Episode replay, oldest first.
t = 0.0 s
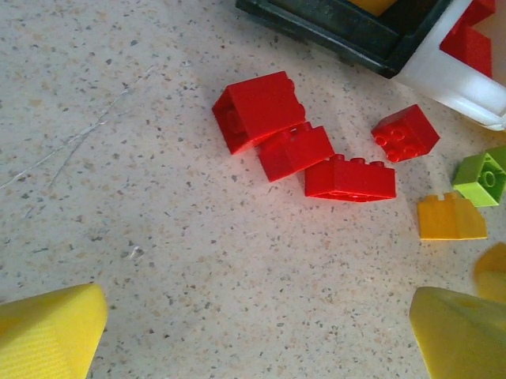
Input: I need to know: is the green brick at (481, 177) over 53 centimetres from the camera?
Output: no
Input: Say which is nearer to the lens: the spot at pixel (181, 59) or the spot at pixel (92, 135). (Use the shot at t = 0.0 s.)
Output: the spot at pixel (92, 135)
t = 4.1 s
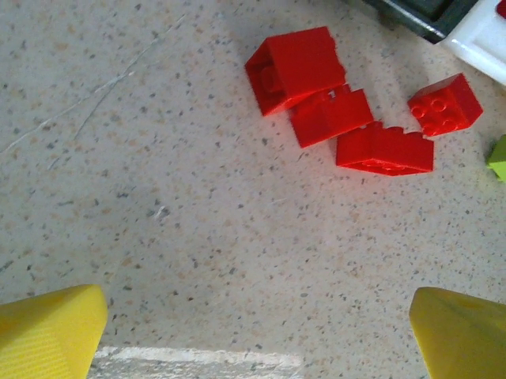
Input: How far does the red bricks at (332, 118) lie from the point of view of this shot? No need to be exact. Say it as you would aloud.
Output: sixteen centimetres
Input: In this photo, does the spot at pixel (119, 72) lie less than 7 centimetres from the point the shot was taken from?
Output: no
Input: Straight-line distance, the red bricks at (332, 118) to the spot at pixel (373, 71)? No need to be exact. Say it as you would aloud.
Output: eight centimetres
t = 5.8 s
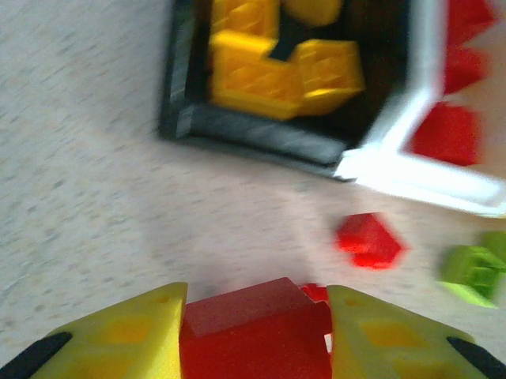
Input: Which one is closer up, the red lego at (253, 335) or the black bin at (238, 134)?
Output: the red lego
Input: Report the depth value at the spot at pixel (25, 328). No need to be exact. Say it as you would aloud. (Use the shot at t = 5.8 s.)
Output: sixteen centimetres
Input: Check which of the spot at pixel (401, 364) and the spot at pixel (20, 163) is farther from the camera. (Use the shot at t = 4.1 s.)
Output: the spot at pixel (401, 364)
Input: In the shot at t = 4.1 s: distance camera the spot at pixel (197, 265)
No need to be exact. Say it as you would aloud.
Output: sixteen centimetres
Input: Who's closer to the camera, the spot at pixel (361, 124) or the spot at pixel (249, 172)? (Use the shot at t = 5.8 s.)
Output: the spot at pixel (361, 124)
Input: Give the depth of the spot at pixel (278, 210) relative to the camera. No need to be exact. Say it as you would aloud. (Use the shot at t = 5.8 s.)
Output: twenty-one centimetres
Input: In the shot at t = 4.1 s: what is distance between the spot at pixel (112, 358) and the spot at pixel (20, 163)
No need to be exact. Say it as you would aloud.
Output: ten centimetres
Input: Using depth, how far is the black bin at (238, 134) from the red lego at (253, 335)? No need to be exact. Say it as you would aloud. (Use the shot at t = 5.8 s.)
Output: eleven centimetres
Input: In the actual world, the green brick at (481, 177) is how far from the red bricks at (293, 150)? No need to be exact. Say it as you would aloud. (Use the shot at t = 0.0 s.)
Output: eighteen centimetres
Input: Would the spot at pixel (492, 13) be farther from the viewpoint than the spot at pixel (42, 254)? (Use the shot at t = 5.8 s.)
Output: yes
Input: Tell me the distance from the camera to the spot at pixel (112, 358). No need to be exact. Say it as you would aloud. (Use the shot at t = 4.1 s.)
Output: fourteen centimetres
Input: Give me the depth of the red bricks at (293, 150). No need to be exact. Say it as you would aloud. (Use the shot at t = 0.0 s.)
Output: seventeen centimetres
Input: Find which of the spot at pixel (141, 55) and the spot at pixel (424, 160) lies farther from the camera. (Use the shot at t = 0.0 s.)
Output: the spot at pixel (424, 160)
